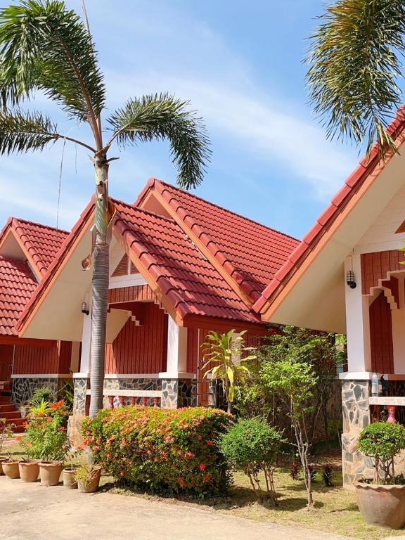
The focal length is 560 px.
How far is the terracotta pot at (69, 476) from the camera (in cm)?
988.3
